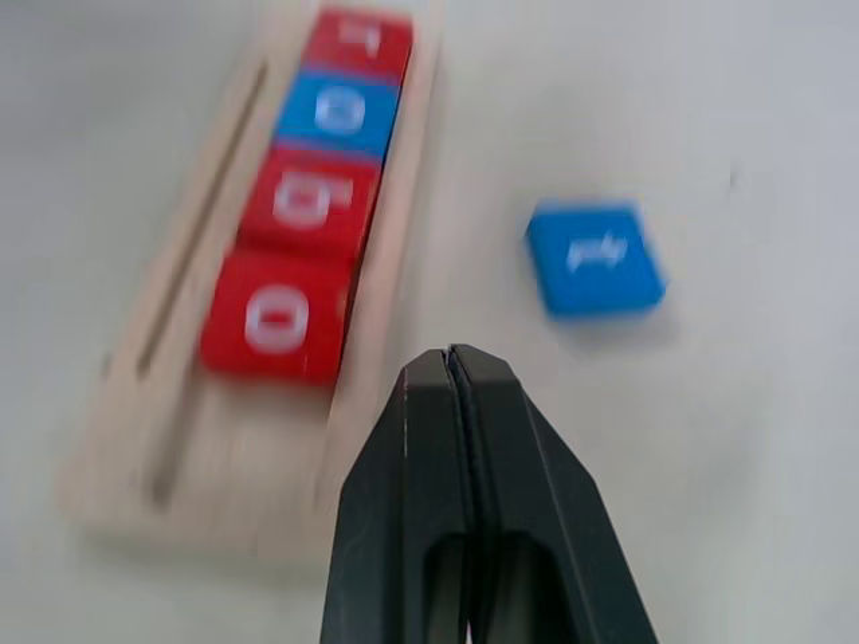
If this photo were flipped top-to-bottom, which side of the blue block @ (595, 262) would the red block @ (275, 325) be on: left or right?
left
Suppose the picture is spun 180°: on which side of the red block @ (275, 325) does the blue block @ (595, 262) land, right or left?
left
